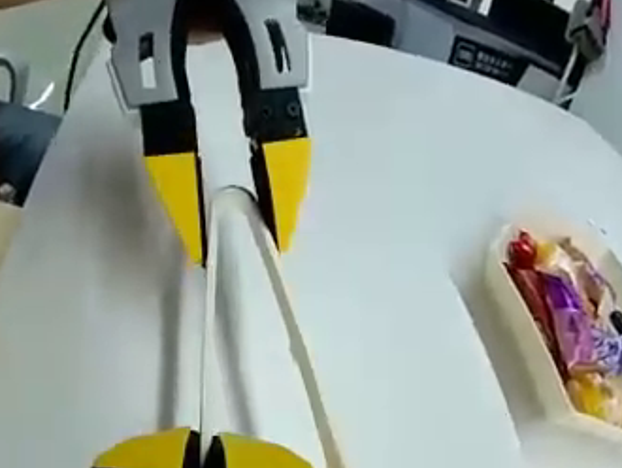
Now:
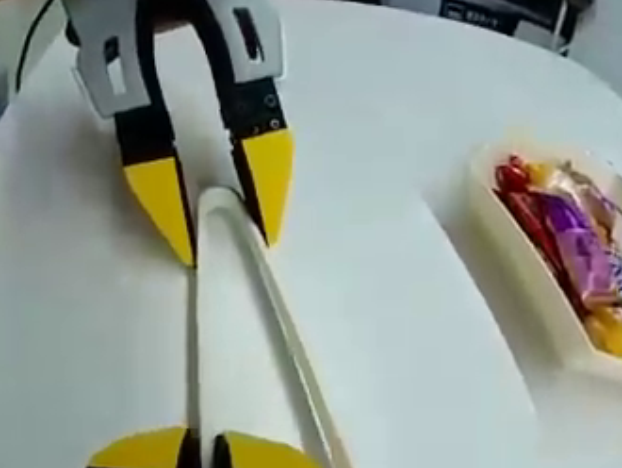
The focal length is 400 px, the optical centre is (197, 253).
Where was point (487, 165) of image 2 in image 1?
[501, 242]
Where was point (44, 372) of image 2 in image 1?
[130, 405]
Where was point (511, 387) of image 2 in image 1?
[503, 429]
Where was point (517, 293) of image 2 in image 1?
[512, 351]
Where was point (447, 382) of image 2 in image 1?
[455, 422]
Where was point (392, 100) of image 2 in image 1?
[418, 161]
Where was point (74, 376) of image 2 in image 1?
[159, 410]
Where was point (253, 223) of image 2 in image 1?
moved
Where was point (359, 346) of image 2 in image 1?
[390, 391]
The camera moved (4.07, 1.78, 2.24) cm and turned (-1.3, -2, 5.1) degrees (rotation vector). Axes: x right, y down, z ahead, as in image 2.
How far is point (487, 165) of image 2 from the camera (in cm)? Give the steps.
In image 1: (501, 242)
Lens distortion: too large to triangulate
Estimated depth: about 17.6 cm
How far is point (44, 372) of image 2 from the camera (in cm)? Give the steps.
In image 1: (130, 405)
Lens distortion: too large to triangulate
Estimated depth: about 13.7 cm
